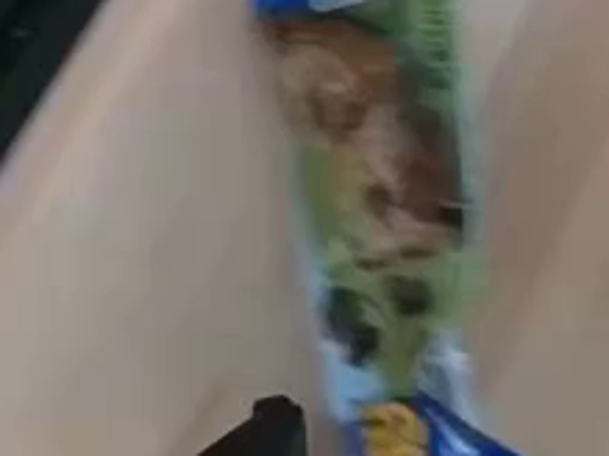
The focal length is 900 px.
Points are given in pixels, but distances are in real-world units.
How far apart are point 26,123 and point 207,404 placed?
58mm

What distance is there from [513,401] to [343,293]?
44mm

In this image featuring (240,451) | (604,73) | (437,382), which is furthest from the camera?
(604,73)

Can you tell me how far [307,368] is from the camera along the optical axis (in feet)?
0.533

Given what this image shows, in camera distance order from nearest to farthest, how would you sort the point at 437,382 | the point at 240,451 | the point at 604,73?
the point at 240,451 → the point at 437,382 → the point at 604,73

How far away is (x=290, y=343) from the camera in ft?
0.536

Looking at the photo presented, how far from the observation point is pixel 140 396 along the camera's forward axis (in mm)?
160

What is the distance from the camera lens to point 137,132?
16.9 centimetres

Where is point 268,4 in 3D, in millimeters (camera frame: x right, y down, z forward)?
(-6, -40, 168)

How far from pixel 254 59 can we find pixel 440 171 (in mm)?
45

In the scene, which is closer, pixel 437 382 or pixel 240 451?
pixel 240 451

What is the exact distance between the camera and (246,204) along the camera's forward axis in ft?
0.551

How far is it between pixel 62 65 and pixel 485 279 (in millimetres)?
86

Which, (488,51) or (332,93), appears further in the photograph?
(488,51)

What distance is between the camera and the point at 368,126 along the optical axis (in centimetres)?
15.4

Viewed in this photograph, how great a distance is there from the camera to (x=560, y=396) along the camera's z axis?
0.169 metres

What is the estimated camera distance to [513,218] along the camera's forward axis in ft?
0.573

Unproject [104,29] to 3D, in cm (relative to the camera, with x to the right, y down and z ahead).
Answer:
(-3.5, -3.6, 17.2)

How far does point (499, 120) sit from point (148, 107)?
6.7 cm

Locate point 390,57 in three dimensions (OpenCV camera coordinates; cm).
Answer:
(1.5, -2.9, 15.6)

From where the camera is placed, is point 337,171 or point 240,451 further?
point 337,171

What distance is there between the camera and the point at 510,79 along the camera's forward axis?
0.180m
